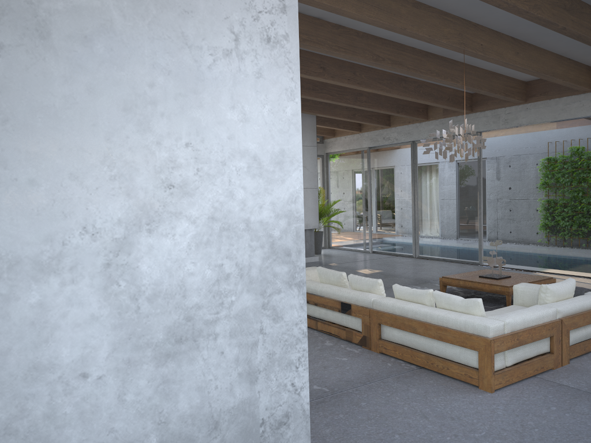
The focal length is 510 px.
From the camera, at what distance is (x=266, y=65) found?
176cm

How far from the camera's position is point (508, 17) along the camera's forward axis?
651 centimetres

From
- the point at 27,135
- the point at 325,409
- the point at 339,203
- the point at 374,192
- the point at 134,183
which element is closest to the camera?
the point at 27,135

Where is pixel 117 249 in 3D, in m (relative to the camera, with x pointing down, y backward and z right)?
(0.08, -1.50, -0.52)

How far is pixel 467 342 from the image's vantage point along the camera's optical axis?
162 inches

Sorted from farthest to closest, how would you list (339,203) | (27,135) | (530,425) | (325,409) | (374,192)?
(339,203)
(374,192)
(325,409)
(530,425)
(27,135)

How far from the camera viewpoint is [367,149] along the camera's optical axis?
13147mm

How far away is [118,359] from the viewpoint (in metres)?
1.51

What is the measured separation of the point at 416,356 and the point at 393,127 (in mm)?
8503

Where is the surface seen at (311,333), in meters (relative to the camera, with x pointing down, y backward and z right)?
(1.27, -5.81, 0.18)

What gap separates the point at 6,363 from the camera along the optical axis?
1.35 m

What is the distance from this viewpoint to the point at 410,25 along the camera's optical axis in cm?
607

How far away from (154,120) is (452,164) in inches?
405

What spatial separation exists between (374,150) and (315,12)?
6757 millimetres

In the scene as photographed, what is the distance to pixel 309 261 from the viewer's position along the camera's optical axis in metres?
11.9

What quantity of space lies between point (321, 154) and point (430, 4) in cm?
841

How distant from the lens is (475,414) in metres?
3.58

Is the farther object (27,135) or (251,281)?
(251,281)

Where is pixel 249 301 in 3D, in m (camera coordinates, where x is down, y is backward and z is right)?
(0.27, -1.75, -0.16)

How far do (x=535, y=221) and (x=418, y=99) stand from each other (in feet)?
21.5

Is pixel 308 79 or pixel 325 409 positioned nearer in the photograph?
pixel 325 409

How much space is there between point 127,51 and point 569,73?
827 cm

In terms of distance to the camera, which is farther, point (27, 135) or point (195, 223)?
point (195, 223)
